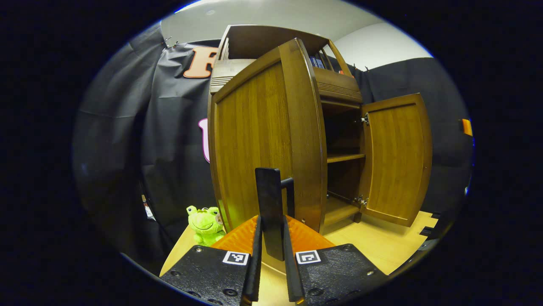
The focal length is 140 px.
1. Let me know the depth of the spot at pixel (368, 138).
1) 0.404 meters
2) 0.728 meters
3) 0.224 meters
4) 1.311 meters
1
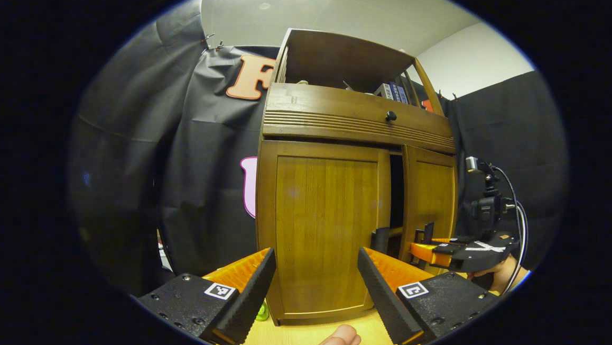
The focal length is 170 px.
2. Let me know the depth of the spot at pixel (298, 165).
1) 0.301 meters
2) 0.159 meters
1
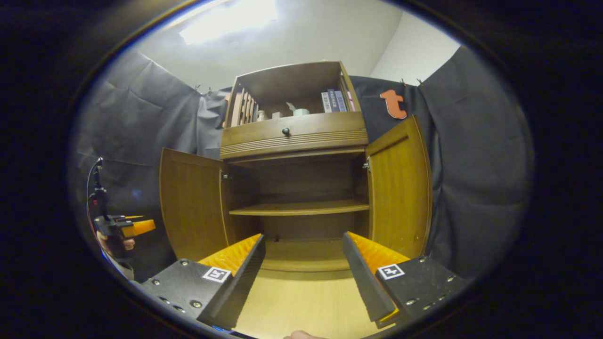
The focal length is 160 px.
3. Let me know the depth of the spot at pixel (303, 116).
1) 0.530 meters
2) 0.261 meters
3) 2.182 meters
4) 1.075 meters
1
